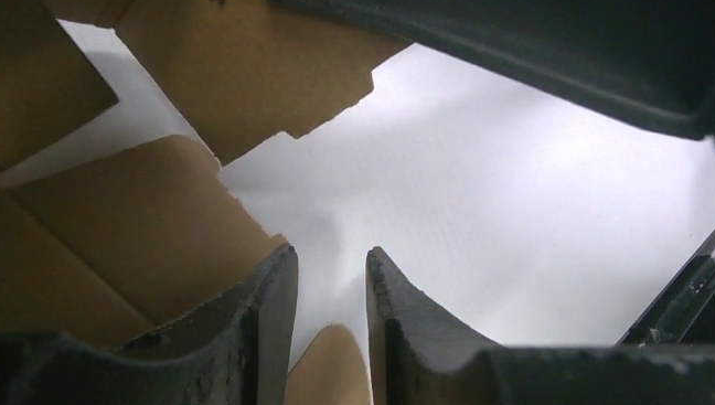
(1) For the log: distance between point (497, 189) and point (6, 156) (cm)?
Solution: approximately 19.3 cm
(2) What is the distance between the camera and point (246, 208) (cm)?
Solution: approximately 15.5 cm
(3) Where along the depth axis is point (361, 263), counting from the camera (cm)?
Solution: approximately 17.8 cm
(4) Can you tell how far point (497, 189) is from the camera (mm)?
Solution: approximately 231 mm
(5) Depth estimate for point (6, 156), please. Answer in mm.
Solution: approximately 111 mm
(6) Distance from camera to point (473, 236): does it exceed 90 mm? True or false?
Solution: true
